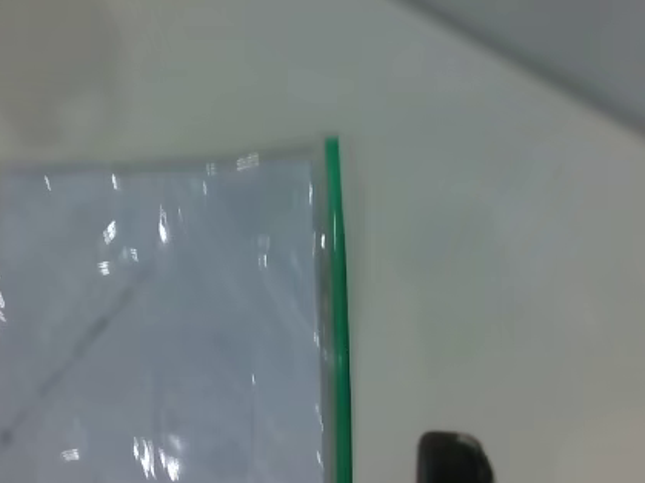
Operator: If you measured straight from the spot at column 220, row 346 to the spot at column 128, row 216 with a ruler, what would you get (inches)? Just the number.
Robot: 4.3
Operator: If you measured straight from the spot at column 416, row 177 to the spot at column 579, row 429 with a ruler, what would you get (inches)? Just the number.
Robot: 7.5
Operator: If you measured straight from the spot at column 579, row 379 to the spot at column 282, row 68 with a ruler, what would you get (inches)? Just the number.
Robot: 11.3
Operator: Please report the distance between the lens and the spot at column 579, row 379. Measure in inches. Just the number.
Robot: 23.1
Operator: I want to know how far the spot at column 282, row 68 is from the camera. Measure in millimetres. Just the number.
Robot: 658
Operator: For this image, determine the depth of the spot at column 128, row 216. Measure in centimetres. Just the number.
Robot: 61.4
